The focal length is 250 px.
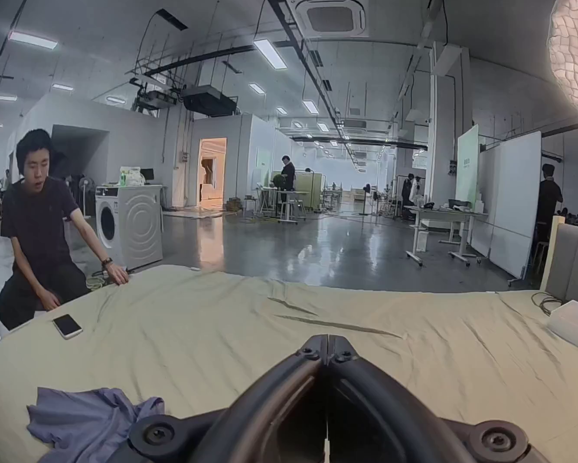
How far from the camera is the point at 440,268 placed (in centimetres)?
264.6

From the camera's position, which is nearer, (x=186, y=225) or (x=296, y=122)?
(x=186, y=225)

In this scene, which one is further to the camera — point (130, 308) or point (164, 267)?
point (164, 267)

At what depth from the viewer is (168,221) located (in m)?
5.497

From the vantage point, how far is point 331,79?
6598 millimetres

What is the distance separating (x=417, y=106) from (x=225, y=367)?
767.5cm

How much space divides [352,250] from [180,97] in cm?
631.4

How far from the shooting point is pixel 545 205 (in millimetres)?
2344

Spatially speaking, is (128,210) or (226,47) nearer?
(128,210)

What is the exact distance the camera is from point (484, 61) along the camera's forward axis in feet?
13.139

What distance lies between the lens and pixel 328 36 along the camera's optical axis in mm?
2970

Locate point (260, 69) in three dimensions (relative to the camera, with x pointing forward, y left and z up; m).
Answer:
(6.184, 1.008, 4.641)

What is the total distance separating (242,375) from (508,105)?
8.254 metres

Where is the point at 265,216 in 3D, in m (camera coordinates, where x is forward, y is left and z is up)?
(6.463, 0.631, 0.394)

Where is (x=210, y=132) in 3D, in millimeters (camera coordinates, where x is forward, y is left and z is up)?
(7225, 2564, 3059)

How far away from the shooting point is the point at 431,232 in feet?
15.843

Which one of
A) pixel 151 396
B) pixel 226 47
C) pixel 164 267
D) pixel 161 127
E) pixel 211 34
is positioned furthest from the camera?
pixel 161 127

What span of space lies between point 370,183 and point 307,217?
2104 mm

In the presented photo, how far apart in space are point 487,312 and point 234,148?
24.277 feet

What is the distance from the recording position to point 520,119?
4398 millimetres

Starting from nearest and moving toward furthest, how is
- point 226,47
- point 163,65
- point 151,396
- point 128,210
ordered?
point 151,396 < point 128,210 < point 226,47 < point 163,65

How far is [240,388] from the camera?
17.43 inches

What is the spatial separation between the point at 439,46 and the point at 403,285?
5.842 m
